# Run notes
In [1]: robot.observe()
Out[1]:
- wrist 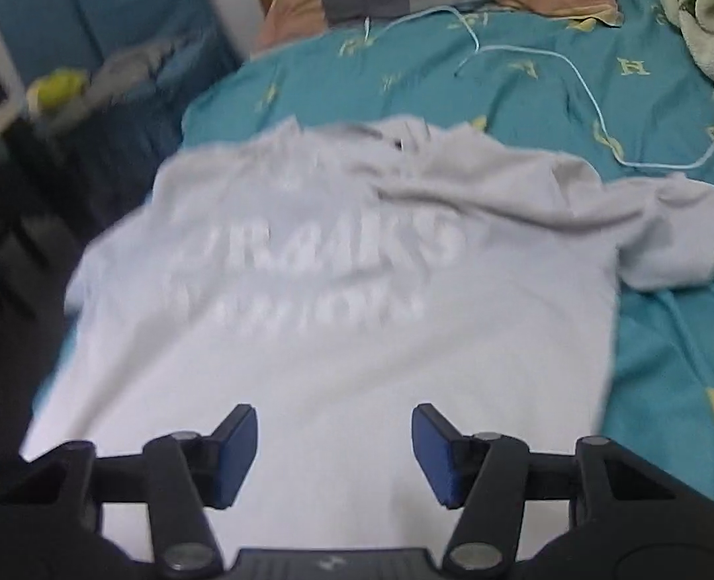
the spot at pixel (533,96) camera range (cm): 55.1
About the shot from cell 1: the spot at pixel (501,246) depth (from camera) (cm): 37.0
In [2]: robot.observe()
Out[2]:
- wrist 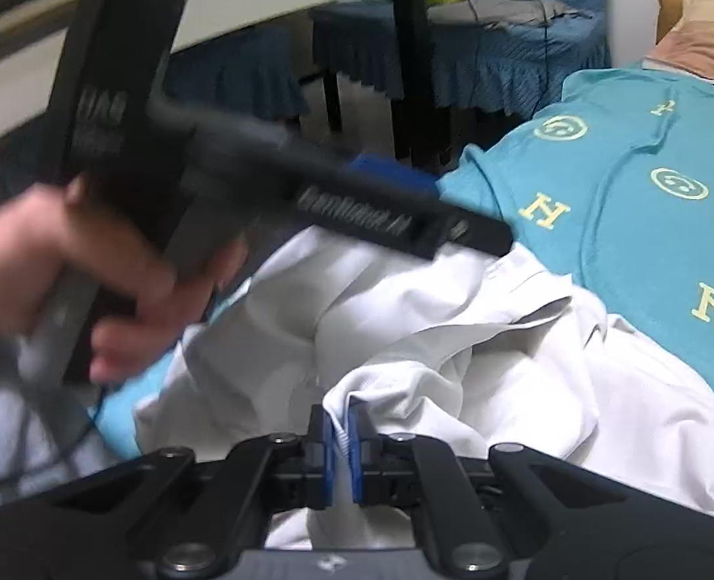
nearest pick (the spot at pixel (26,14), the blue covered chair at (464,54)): spot at pixel (26,14)
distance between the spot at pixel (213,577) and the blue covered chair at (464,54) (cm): 118.8
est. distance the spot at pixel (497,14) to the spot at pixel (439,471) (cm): 113.9
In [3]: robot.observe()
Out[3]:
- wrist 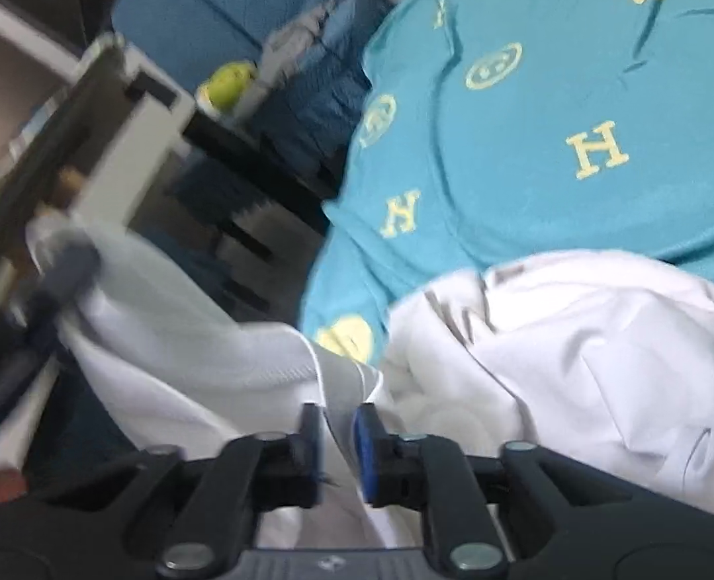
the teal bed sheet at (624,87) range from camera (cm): 32.5
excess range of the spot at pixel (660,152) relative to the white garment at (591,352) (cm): 10.5
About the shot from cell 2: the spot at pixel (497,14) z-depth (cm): 95.9
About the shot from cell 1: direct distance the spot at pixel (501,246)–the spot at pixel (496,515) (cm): 32.4
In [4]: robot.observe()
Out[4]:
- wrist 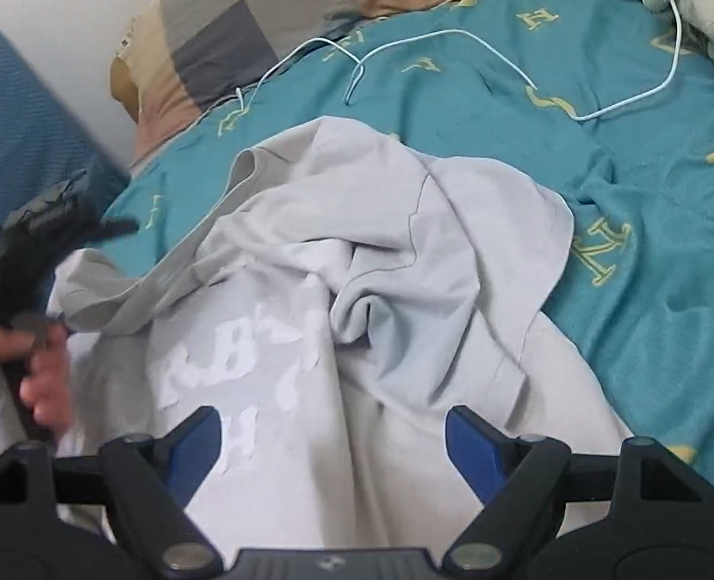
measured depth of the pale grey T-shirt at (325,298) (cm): 27.2
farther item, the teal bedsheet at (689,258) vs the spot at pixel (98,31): spot at pixel (98,31)
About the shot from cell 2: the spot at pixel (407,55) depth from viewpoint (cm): 87.2
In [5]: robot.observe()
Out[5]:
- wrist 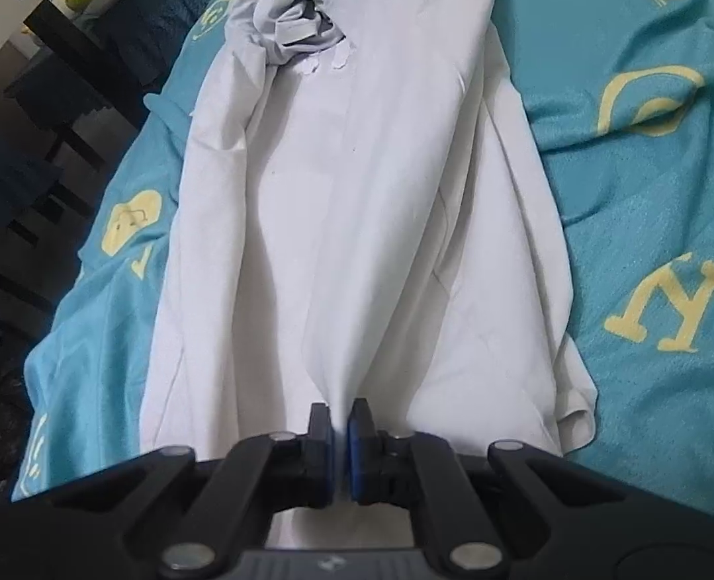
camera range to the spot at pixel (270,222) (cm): 26.7
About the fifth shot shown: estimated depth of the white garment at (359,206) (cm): 17.0
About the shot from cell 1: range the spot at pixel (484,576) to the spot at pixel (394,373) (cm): 25.7
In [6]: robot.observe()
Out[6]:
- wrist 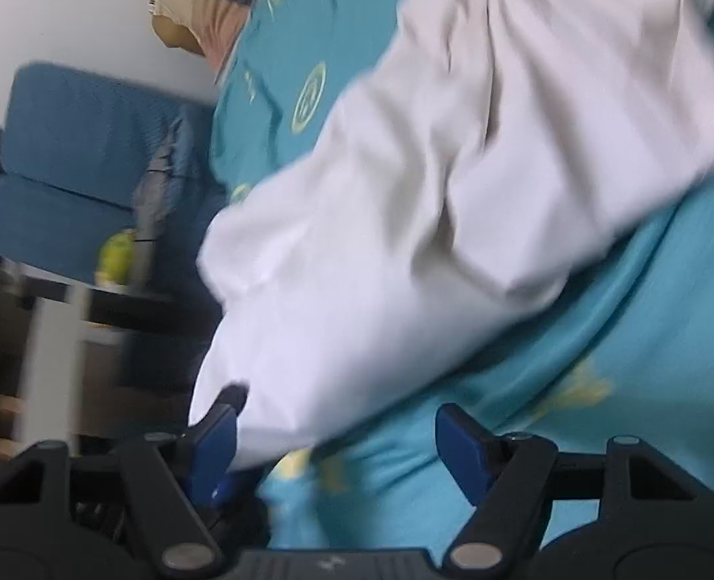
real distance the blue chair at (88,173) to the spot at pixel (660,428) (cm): 148.0
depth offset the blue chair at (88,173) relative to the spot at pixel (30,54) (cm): 23.6
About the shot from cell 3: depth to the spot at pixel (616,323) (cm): 16.9
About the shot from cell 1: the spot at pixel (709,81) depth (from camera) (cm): 48.9
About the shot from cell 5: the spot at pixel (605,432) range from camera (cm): 16.0
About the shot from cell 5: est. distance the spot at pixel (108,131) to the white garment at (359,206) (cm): 160.5
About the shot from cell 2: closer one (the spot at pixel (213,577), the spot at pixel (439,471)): spot at pixel (213,577)
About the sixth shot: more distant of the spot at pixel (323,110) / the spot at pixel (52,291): spot at pixel (52,291)
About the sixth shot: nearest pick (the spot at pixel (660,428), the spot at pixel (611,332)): spot at pixel (660,428)
